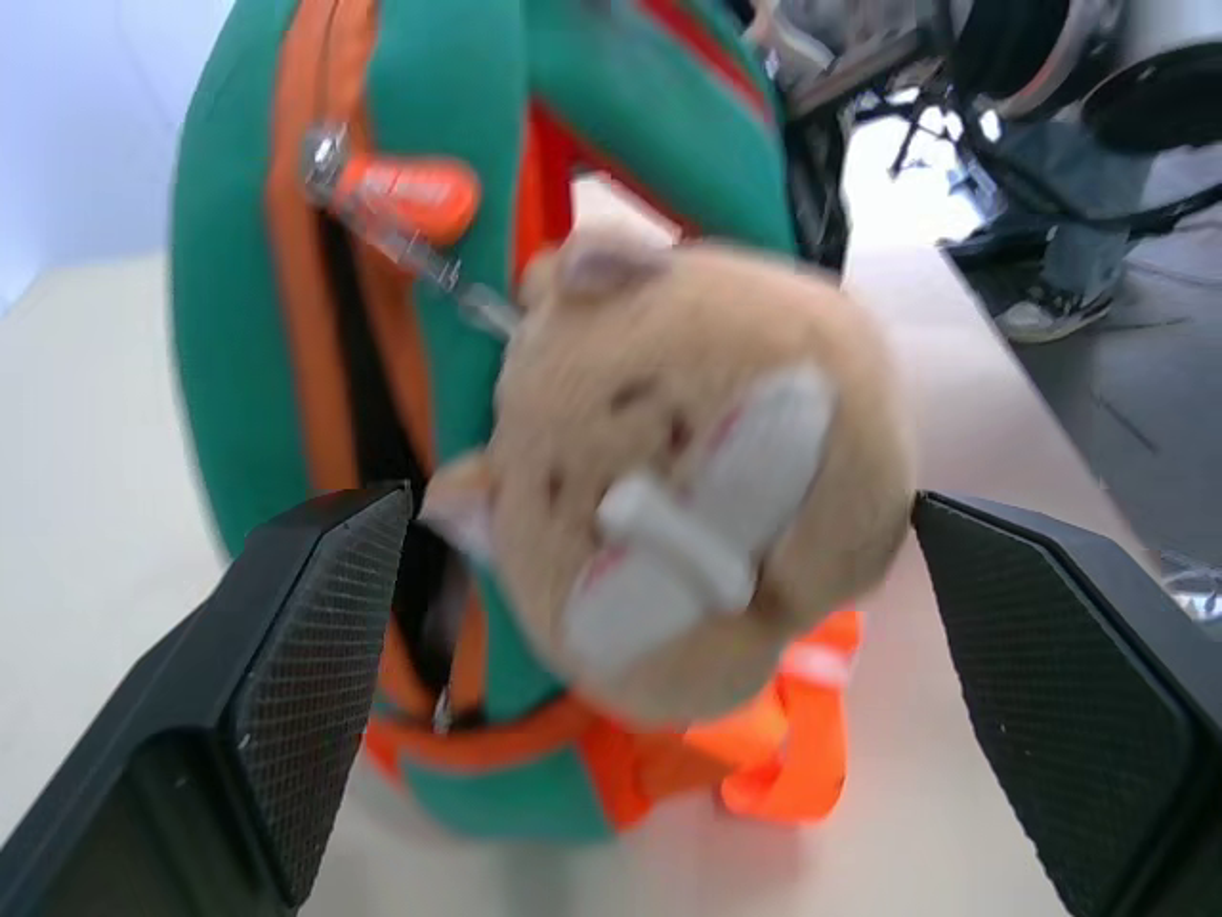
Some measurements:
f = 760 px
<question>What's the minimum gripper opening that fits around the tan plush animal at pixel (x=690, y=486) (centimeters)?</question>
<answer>6.4 cm</answer>
